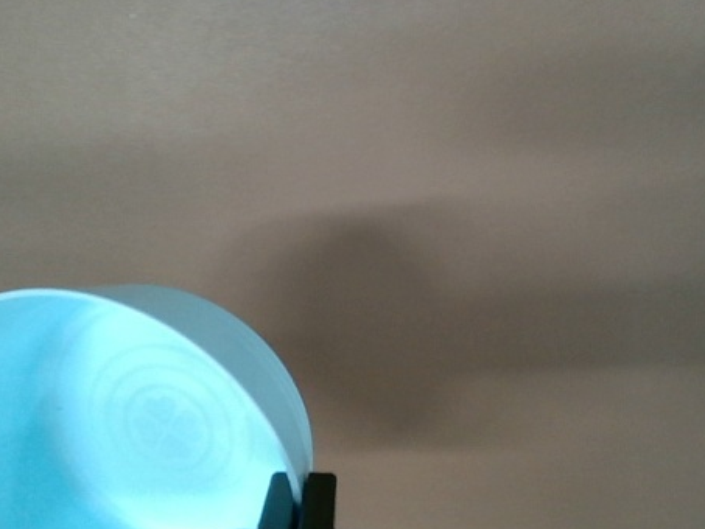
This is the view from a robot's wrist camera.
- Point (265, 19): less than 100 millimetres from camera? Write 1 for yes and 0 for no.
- 0
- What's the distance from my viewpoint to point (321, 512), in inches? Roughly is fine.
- Looks like 5 inches.
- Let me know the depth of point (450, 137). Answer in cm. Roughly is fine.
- Around 24 centimetres.
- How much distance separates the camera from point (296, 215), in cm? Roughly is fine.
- Approximately 26 centimetres.
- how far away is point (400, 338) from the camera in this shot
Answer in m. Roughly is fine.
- It's 0.27 metres away.
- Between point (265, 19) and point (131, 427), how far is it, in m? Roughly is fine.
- 0.16 metres or so.
